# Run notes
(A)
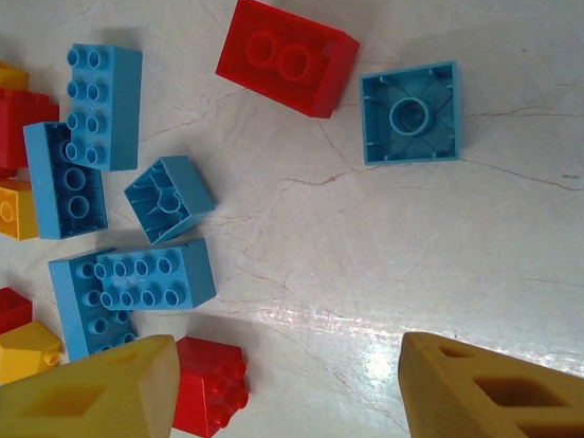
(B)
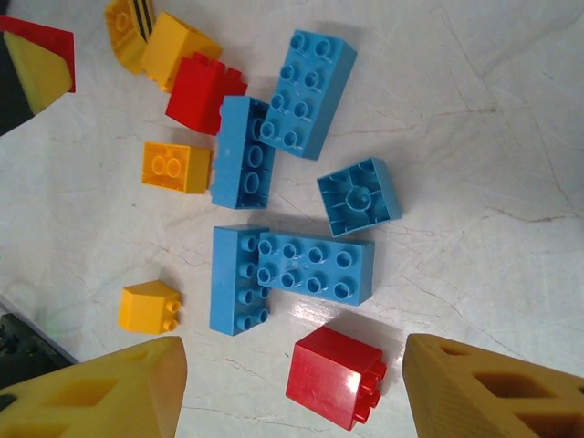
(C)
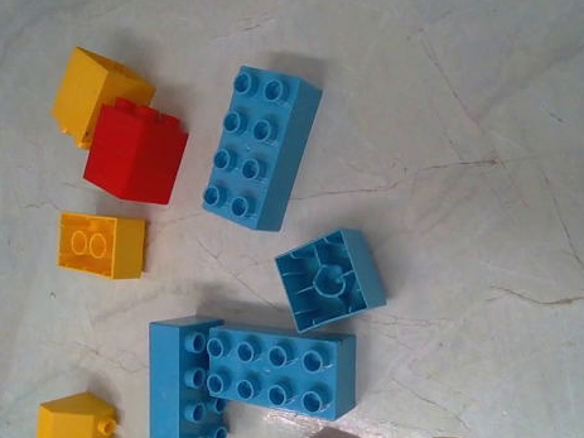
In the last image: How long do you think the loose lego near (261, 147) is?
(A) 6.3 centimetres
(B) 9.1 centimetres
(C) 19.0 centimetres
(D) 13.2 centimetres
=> A
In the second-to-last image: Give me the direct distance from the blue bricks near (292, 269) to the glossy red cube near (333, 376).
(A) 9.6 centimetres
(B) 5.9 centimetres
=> B
